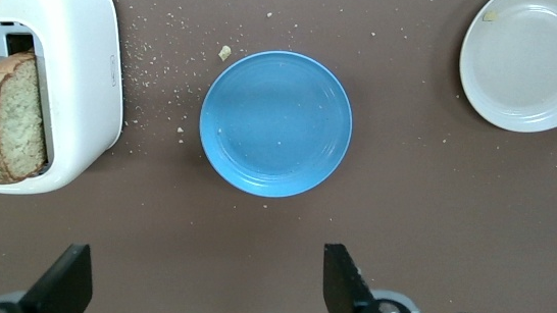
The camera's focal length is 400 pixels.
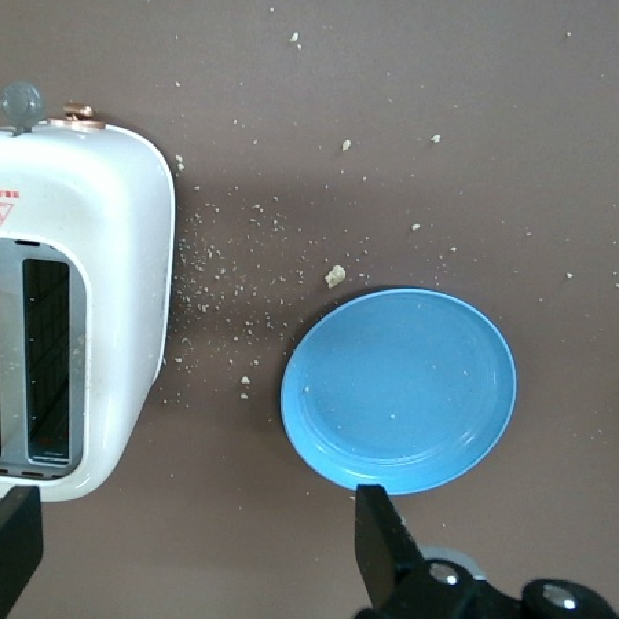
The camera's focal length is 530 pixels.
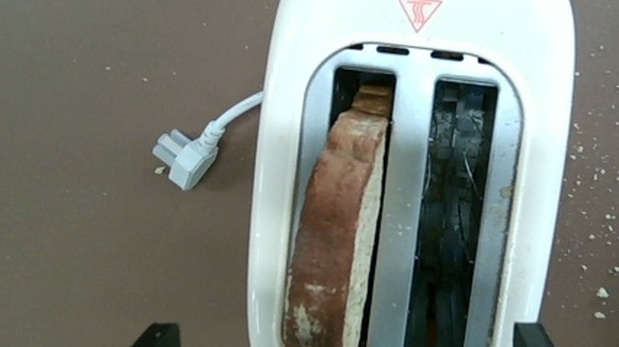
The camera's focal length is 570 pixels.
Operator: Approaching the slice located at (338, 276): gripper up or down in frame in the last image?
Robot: Up
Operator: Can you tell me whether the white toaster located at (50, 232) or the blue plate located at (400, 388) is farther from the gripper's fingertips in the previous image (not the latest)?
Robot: The blue plate
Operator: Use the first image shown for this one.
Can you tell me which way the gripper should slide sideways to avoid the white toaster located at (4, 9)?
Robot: Right
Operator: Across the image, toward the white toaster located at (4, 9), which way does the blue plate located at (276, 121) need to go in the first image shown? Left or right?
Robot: Left
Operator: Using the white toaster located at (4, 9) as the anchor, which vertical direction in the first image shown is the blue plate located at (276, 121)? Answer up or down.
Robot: Down
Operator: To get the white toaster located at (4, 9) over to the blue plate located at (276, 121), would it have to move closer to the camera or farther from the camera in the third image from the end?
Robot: Farther
